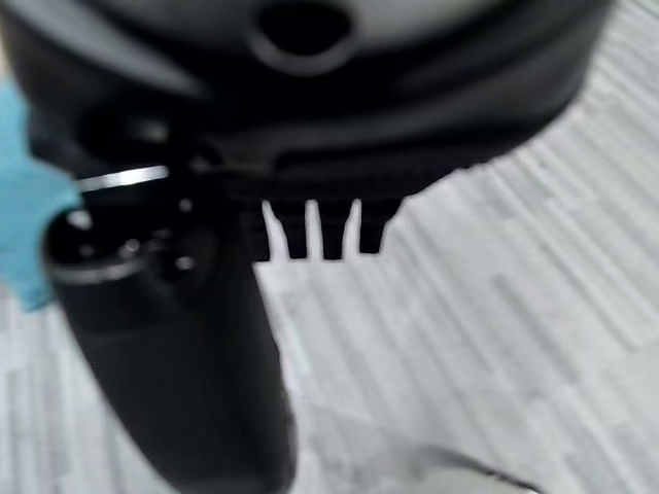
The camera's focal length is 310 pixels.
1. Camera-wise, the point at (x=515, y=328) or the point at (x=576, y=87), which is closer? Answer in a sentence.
Between the point at (x=515, y=328) and the point at (x=576, y=87), the one that comes first in depth is the point at (x=576, y=87).
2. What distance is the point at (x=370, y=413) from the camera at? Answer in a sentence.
The camera sees the point at (x=370, y=413) at a depth of 566 millimeters.
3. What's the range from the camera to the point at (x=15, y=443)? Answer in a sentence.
From where the picture was taken, the point at (x=15, y=443) is about 674 millimeters away.
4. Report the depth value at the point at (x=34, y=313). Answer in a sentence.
The camera sees the point at (x=34, y=313) at a depth of 802 millimeters.
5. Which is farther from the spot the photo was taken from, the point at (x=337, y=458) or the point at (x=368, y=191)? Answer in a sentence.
Checking the point at (x=337, y=458) against the point at (x=368, y=191), the farther from the camera turns out to be the point at (x=337, y=458).
